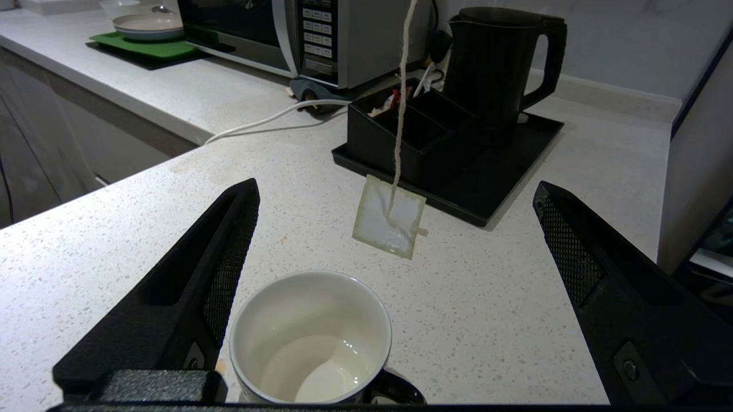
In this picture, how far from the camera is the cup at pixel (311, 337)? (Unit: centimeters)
Estimated at 27.2 centimeters.
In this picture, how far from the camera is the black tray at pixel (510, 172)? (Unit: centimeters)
Estimated at 52.6 centimeters.
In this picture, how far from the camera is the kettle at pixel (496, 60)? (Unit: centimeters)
Estimated at 52.7 centimeters.
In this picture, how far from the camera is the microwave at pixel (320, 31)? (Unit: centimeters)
Estimated at 64.9 centimeters.
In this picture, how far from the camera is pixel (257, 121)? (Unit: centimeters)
Estimated at 64.5 centimeters.
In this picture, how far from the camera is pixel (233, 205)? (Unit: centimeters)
Estimated at 10.4 centimeters.
